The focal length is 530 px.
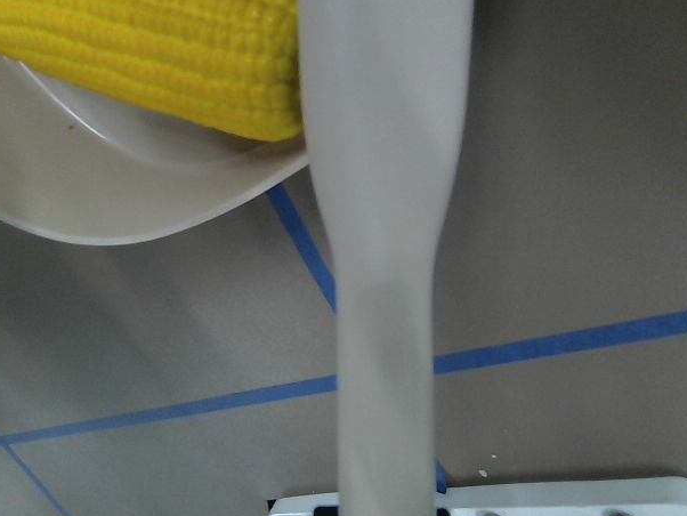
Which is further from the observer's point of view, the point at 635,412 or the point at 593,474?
the point at 593,474

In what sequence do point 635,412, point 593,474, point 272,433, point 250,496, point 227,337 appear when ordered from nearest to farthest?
point 635,412
point 593,474
point 227,337
point 272,433
point 250,496

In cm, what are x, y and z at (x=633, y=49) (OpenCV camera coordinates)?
(8.9, -6.4, 16.2)

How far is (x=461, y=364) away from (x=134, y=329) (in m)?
0.196

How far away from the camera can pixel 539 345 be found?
0.225 metres

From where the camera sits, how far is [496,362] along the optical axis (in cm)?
23.7

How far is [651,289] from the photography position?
7.75 inches

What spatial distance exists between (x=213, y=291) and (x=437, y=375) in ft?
0.401

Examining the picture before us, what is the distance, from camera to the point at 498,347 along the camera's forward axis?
9.19 inches

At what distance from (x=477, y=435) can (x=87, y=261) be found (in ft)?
0.768

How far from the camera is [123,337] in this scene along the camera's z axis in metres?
0.326

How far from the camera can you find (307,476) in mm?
329

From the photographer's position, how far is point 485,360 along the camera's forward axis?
0.239 m

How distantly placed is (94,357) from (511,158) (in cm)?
29.4

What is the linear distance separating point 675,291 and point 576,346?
4.3 cm

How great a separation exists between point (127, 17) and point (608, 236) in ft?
0.593

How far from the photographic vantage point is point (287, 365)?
287mm

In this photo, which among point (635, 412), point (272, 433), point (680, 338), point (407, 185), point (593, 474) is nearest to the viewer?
point (407, 185)

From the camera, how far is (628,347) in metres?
0.212

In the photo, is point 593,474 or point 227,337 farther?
point 227,337

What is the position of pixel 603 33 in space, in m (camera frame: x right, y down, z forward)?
(0.080, -0.069, 0.163)

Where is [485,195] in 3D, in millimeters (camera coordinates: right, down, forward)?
(54, -24, 201)

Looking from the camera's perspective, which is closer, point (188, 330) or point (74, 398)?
point (188, 330)
